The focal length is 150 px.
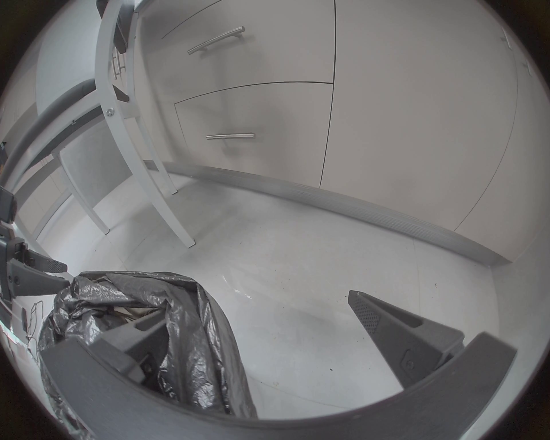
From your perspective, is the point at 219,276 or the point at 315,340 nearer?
the point at 315,340

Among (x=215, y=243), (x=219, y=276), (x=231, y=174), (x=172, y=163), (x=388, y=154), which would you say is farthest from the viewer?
(x=172, y=163)

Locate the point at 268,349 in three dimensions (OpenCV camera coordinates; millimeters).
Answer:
(-11, 233, 214)

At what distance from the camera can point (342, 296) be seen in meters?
0.273

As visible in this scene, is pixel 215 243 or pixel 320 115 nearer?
pixel 320 115

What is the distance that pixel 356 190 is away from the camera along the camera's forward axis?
30.3 cm

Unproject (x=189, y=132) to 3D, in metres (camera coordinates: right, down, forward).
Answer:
(-0.271, -0.275, 0.385)

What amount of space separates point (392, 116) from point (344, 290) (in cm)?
34.3

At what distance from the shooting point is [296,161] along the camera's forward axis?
31.9 centimetres

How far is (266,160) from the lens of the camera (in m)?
0.353

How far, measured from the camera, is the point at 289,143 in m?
0.297

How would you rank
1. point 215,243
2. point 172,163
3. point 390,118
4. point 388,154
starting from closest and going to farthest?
point 390,118 → point 388,154 → point 215,243 → point 172,163

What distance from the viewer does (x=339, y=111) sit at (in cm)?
21.1

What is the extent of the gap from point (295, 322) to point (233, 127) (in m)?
0.450

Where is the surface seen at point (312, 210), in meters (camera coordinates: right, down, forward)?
(0.115, -0.028, 0.452)

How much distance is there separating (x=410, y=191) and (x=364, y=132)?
0.157 meters

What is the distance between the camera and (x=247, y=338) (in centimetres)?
22.7

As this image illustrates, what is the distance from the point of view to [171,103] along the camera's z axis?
326mm

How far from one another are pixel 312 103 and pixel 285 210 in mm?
299

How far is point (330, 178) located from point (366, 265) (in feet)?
0.734

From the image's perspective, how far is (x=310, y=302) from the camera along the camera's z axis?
0.271 meters

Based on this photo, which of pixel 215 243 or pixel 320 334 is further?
pixel 215 243

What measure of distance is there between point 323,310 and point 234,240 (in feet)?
0.884
